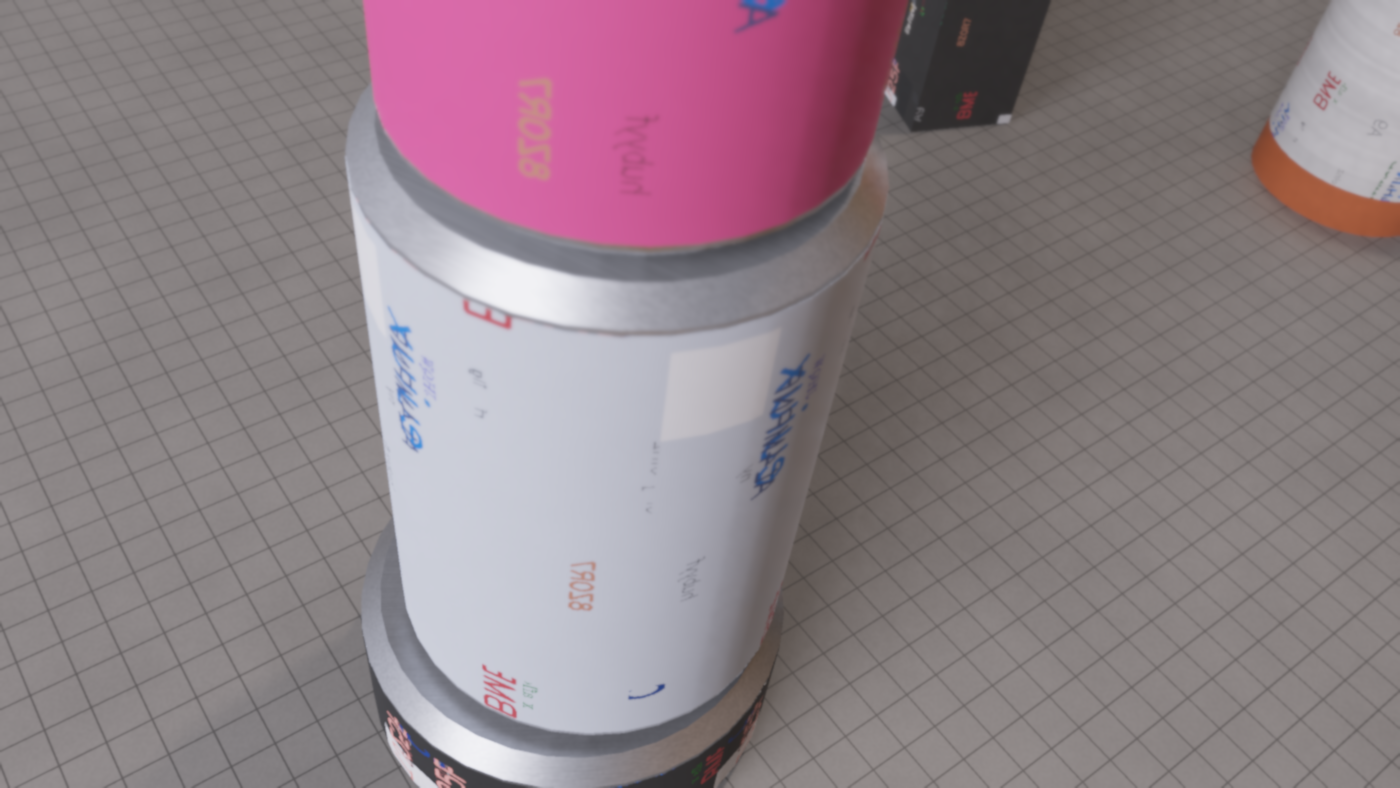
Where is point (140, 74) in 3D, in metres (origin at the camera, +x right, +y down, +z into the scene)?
(-0.183, -0.105, 0.399)

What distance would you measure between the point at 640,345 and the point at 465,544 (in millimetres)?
56

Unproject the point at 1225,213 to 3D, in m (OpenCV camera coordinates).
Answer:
(0.177, -0.061, 0.410)

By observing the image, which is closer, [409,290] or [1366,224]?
[409,290]

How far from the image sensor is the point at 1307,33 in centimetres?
50.0

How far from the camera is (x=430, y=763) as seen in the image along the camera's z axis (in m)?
0.23

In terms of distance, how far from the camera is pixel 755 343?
0.497ft

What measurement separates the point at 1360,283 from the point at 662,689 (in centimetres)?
29.7

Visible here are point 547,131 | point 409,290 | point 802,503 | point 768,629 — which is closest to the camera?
point 547,131

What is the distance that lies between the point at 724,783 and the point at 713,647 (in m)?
0.06

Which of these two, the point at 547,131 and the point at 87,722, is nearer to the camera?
the point at 547,131

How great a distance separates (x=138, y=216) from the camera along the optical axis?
0.35 m

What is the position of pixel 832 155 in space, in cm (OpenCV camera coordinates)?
(1.6, -2.8, 14.3)

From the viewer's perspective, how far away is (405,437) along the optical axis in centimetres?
17.8

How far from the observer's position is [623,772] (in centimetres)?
22.1

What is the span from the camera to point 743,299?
0.481 ft

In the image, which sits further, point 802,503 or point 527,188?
point 802,503

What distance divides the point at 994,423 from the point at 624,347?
8.24 inches

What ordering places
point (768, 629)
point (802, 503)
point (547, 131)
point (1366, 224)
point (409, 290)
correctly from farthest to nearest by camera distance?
point (1366, 224) → point (768, 629) → point (802, 503) → point (409, 290) → point (547, 131)

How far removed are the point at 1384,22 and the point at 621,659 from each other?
0.32 metres

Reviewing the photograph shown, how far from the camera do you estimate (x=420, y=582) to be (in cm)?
20.7

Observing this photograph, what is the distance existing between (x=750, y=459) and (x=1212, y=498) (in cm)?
20.1

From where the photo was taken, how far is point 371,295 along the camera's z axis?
0.543 feet
